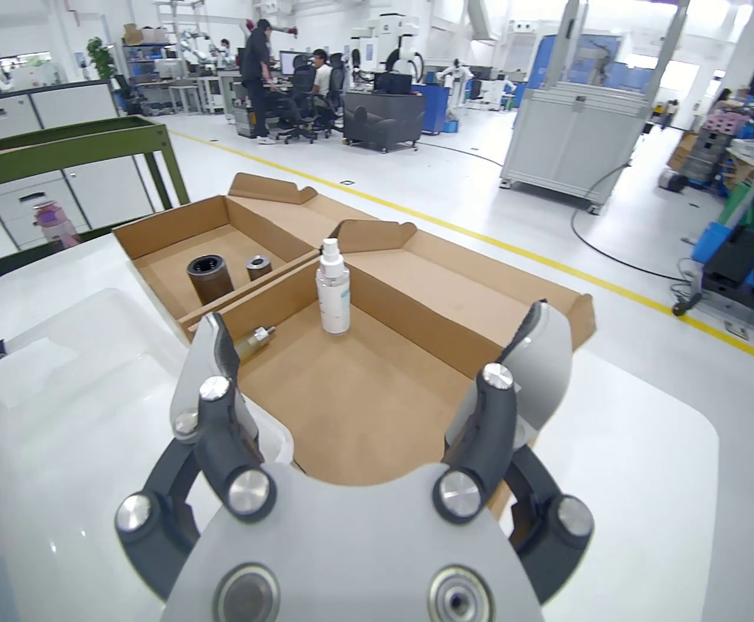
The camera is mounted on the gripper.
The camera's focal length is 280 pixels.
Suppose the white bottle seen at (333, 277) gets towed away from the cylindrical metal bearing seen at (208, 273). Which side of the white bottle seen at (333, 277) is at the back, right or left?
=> left
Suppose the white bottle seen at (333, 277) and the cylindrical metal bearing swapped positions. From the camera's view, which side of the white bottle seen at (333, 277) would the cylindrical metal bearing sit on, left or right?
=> right
